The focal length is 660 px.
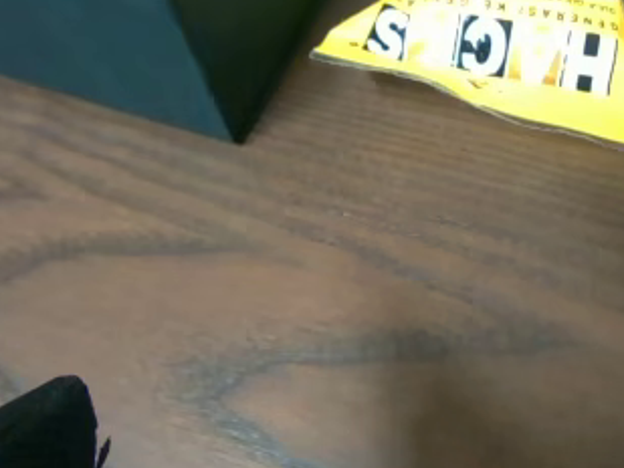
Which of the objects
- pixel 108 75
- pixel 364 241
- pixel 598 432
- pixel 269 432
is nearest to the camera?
pixel 598 432

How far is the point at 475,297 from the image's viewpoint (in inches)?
7.82

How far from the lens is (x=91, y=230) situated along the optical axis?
24.3 centimetres

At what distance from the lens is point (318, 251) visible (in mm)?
219

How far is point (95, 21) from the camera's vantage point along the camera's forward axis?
0.206 metres

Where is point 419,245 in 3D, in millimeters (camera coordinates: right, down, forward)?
(35, 4, 212)

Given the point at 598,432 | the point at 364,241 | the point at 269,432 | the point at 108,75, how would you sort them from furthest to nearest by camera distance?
the point at 108,75 > the point at 364,241 > the point at 269,432 > the point at 598,432

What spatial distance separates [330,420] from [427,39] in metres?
0.129

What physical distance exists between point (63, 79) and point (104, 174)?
0.041 m

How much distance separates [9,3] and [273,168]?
3.89 inches

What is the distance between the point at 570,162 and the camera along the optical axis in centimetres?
21.3

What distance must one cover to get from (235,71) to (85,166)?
0.072m

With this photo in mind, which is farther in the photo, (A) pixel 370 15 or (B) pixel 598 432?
(A) pixel 370 15

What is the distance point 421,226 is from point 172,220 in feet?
0.285

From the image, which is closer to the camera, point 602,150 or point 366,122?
point 602,150

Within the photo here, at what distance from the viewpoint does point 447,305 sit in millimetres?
200

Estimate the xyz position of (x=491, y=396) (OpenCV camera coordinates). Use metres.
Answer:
(0.052, 0.046, 0.184)

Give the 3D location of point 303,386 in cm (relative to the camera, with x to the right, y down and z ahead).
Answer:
(-0.1, 4.5, 19.9)

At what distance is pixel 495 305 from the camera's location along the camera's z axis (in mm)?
196

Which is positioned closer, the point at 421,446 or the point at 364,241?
the point at 421,446

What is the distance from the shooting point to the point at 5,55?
0.852 feet

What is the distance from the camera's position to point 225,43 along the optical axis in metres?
0.215
